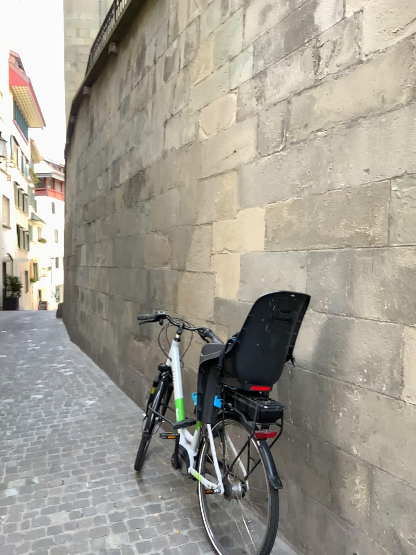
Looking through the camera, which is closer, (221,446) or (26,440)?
(221,446)

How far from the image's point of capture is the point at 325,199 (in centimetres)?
219

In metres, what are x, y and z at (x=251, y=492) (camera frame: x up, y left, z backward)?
(-1.25, -0.25, -2.69)

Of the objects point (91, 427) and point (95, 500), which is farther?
point (91, 427)

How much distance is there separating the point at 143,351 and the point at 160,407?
1.25m

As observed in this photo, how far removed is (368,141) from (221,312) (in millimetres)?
1497

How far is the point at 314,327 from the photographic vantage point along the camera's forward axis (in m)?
2.22

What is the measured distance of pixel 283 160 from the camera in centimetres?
248

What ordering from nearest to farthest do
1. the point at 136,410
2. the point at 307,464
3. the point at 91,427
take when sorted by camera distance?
the point at 307,464
the point at 91,427
the point at 136,410

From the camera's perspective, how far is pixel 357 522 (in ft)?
6.41

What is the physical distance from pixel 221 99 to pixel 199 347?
5.65 ft

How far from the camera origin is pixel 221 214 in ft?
10.2

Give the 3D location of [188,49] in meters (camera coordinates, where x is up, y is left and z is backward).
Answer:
(1.77, 0.16, -3.64)

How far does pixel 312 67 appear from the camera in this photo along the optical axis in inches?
90.4

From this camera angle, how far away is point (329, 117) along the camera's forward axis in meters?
2.18

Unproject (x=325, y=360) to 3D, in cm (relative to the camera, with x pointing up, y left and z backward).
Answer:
(-39, -54, -216)

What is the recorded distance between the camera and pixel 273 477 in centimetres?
234

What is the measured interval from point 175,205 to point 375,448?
2510 mm

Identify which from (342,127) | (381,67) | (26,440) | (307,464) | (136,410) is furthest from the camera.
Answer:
(136,410)

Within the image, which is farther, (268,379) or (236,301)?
(236,301)

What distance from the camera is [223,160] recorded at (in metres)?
3.09

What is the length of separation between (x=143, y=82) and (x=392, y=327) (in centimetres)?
388

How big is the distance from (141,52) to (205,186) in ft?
7.71
